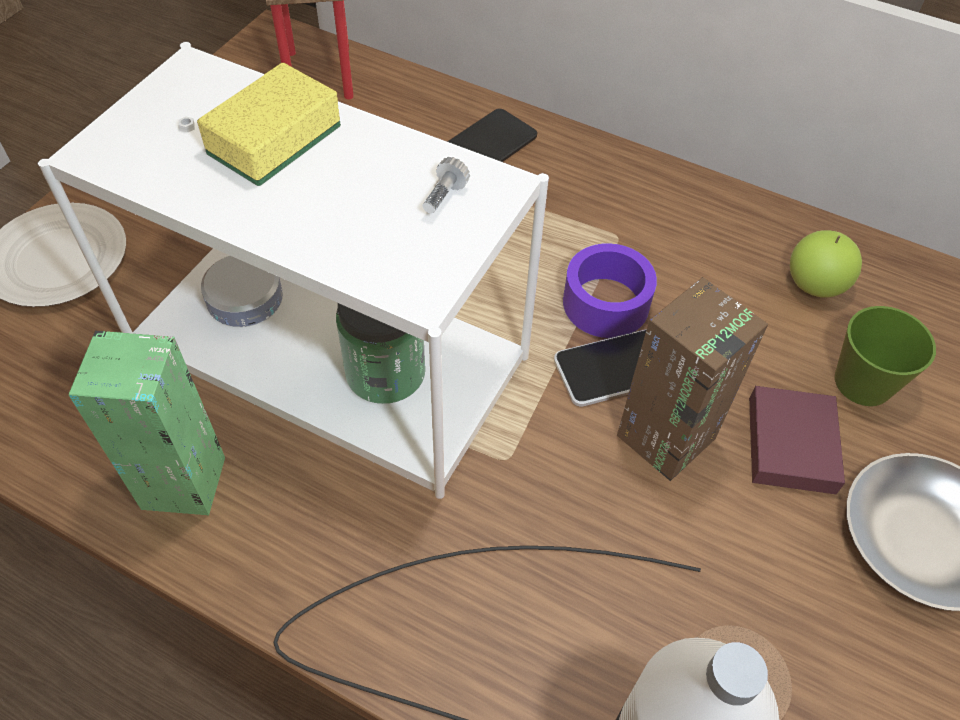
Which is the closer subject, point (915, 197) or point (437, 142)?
point (437, 142)

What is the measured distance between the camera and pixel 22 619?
1432 mm

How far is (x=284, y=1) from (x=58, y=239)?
1.317ft

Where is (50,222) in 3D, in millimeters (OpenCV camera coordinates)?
(-522, -167, 1088)

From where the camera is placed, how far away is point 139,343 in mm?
743

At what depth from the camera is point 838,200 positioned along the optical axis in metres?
1.285

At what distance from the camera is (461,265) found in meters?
0.719

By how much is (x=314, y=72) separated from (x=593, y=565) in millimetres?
820

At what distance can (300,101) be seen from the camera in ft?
2.540

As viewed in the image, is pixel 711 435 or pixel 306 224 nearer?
pixel 306 224

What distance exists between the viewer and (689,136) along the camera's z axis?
1330mm

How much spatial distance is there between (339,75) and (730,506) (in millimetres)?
812

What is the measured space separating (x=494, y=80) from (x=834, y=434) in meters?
0.811

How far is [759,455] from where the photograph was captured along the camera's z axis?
2.953 ft

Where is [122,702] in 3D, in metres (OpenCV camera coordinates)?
(-0.543, 0.521, 1.361)

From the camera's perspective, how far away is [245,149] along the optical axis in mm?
738

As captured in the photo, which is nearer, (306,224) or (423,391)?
(306,224)

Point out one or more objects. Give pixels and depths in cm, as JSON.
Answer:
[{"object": "box", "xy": [149, 420], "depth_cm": 73.5}]
